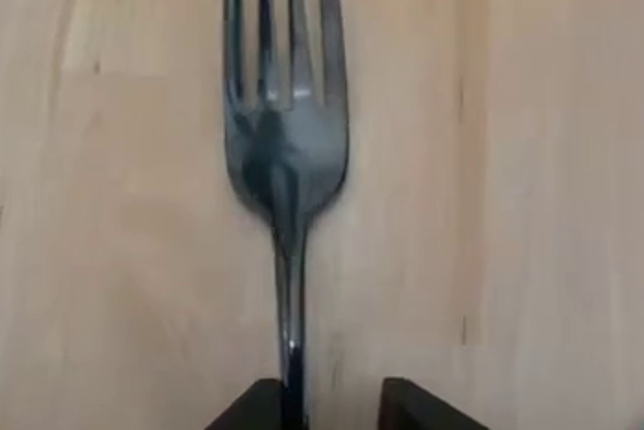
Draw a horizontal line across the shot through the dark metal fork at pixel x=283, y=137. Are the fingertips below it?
Yes.
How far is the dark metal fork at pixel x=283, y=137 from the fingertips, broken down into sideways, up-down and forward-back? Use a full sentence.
The end effector reaches the dark metal fork at pixel x=283, y=137 with its fingertips after moving 1.0 cm left, 4.5 cm up and 1.1 cm forward.
